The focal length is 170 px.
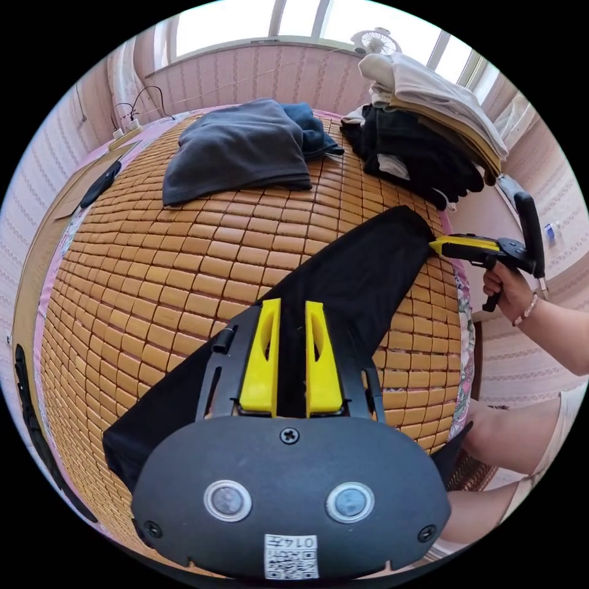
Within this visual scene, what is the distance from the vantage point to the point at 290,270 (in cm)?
19.9

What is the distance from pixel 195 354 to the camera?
15.6cm

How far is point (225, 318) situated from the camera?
0.573 feet

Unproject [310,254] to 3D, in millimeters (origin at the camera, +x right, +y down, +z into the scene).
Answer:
(17, -57, 209)

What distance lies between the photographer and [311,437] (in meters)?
0.04

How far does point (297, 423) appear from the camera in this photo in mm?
49

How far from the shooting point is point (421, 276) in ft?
0.74

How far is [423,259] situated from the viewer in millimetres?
235

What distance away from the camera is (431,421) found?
6.18 inches

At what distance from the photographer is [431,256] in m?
0.25

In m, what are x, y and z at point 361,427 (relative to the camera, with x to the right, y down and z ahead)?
(0.022, 0.043, 0.047)
